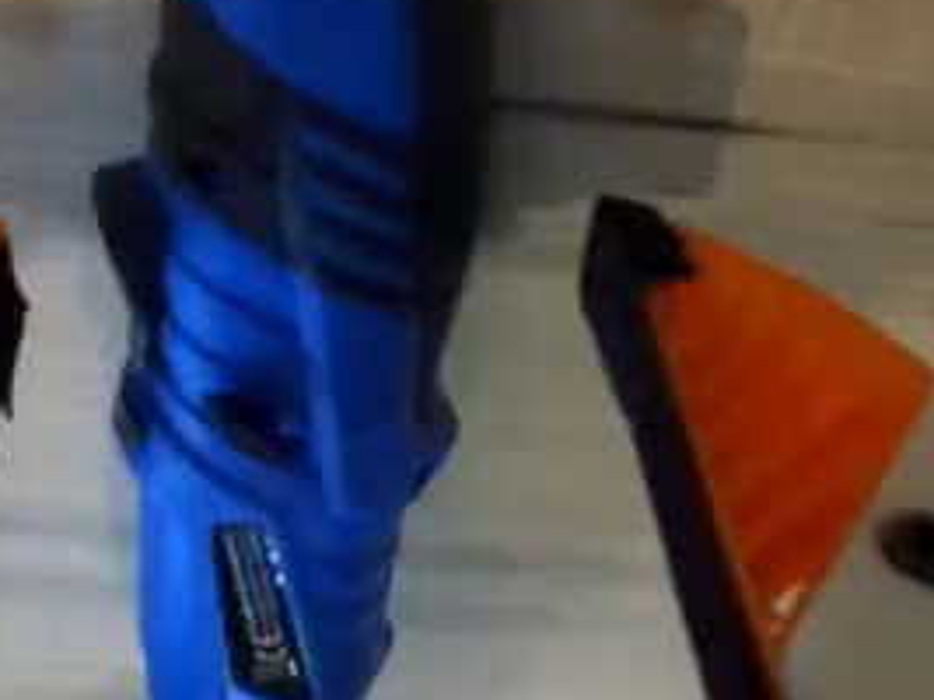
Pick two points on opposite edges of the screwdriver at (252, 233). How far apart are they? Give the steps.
Actual size ≈ 6.1 cm
Opposite edges: (101, 226), (471, 244)
Size in the image = √((471 − 101)² + (244 − 226)²) = 370 px
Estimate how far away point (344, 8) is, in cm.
16.3
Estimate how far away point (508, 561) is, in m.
0.276
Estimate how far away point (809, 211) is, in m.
0.228
